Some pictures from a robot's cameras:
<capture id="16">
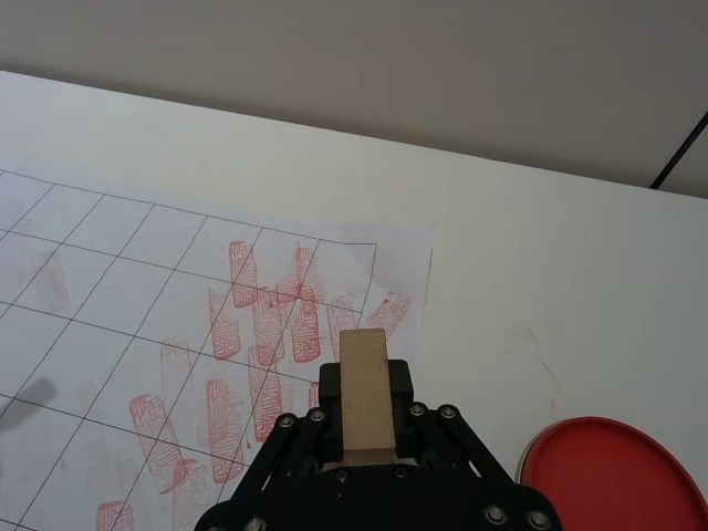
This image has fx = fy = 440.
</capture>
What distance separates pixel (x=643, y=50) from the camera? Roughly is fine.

~23 cm.

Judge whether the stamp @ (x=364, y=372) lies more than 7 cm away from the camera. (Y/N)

Y.

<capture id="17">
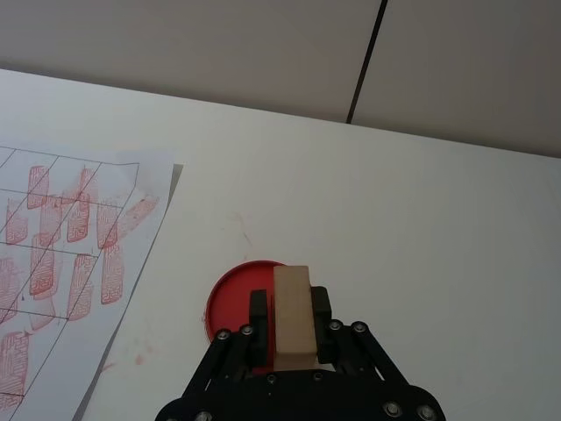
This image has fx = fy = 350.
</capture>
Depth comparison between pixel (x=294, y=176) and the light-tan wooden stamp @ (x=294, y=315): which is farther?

Pixel (x=294, y=176).

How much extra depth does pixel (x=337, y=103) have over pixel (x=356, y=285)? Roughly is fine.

~10 cm.

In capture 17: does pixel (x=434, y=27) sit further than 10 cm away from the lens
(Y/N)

Y.

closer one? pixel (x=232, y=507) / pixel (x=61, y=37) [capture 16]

Pixel (x=232, y=507).

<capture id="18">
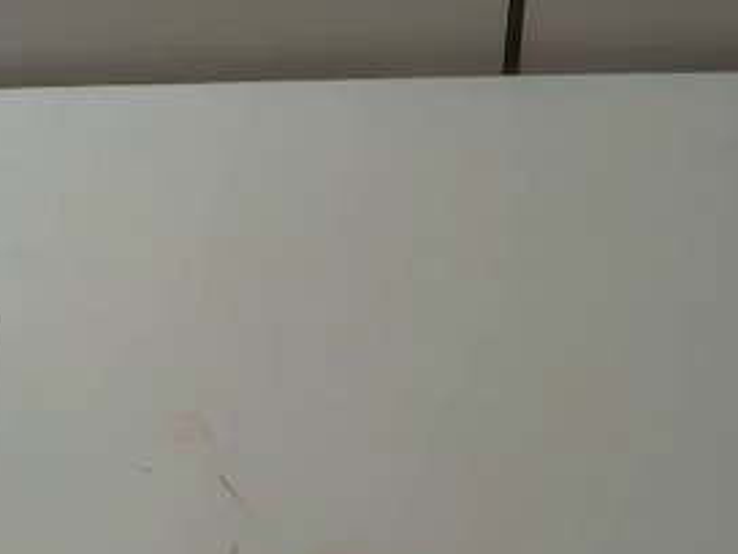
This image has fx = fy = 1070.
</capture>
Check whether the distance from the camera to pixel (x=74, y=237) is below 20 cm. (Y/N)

N.

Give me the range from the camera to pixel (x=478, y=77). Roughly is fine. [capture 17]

~30 cm.

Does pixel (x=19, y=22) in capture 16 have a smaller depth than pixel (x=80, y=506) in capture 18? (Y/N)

N.

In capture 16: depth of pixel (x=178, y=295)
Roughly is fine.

~22 cm.

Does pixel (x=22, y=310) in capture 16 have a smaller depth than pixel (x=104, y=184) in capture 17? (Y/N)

Y.

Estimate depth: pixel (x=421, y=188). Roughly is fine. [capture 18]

~29 cm.

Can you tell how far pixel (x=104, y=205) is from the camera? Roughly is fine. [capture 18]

~28 cm.

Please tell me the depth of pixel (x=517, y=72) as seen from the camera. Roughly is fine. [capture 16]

~26 cm.

